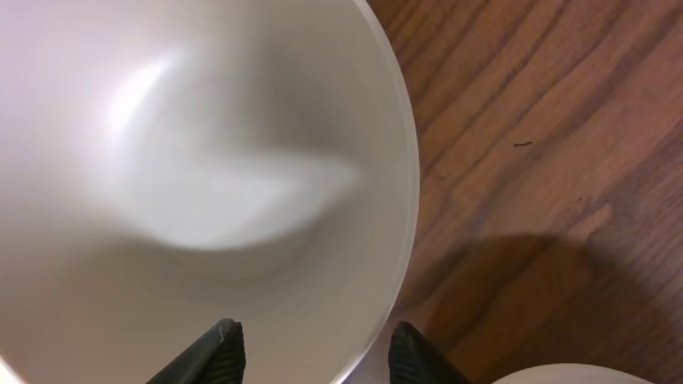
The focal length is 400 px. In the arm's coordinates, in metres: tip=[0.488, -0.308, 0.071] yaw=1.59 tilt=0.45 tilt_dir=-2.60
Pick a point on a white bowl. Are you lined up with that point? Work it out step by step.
White bowl: pixel (173, 150)
Spot straight below the gripper: (355, 284)
Gap right in the image ≈ -0.086 m
Gap up in the image ≈ 0.059 m
Image right, in the arm's axes = (cos(yaw), sin(yaw)) = (cos(1.59), sin(1.59)) = (-0.019, 1.000)
Image up, in the arm's axes = (-sin(yaw), cos(yaw)) = (-1.000, -0.019)
Move = gap right * image right + gap up * image up = -0.086 * (-0.019, 1.000) + 0.059 * (-1.000, -0.019) = (-0.057, -0.087) m
Target = tip + move = (0.488, -0.308) + (-0.057, -0.087) = (0.431, -0.395) m
Length of the move = sqrt((-0.057)^2 + (-0.087)^2) = 0.104 m
Lined up (within 0.02 m)? 0.104 >= 0.02, so no
